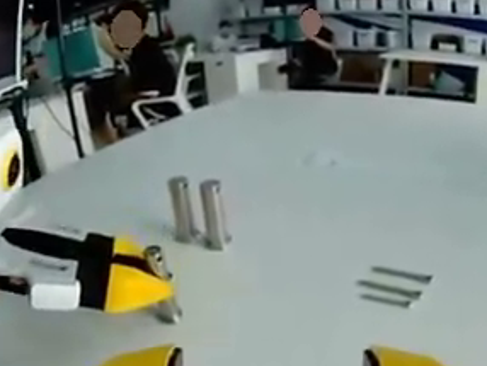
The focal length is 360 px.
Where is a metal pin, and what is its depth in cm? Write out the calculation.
Position in the image: (218, 239)
Edges: (207, 180), (220, 249)
Apparent span = sqrt((220 - 207)^2 + (249 - 180)^2) = 70 px
Actual span: about 6.8 cm
Depth = focal length * actual span / apparent span = 360 * 6.8 / 70 = 35.0 cm
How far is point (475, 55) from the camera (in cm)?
390.3
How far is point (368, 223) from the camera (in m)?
0.36
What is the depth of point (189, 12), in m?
5.62
